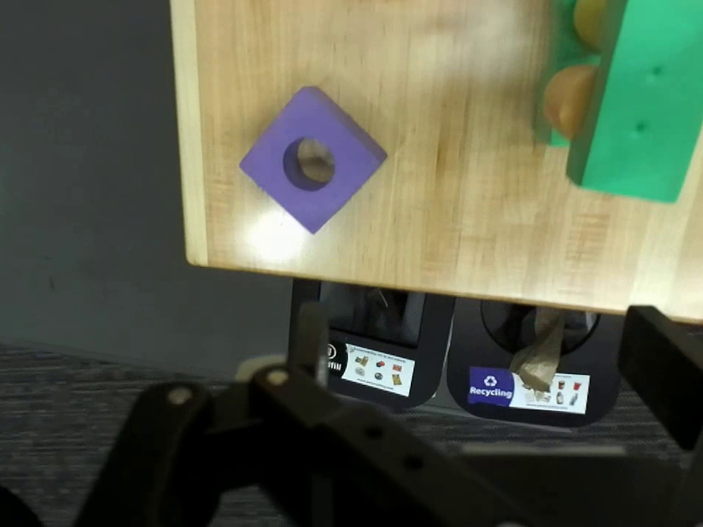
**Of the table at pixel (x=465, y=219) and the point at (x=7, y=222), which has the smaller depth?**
It's the table at pixel (x=465, y=219).

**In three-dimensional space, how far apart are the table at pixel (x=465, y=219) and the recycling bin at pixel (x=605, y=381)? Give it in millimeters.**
659 mm or so.

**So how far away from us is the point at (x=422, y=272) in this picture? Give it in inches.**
About 16.9 in.

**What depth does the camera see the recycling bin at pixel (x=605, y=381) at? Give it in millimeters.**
The depth is 911 mm.

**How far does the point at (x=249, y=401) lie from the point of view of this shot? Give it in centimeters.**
That's 11.2 cm.

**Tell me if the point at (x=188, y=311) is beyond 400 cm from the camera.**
no

